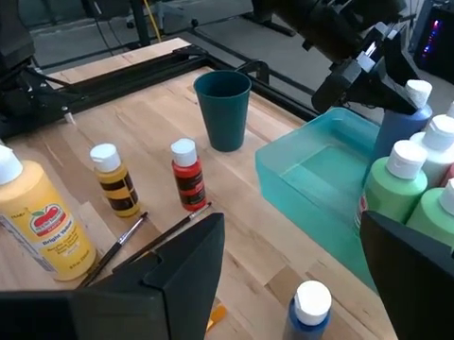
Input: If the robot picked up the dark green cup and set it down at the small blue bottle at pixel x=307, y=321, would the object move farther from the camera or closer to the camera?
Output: closer
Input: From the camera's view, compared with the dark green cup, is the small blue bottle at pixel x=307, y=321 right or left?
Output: right
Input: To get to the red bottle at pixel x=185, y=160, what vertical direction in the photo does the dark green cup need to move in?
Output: down
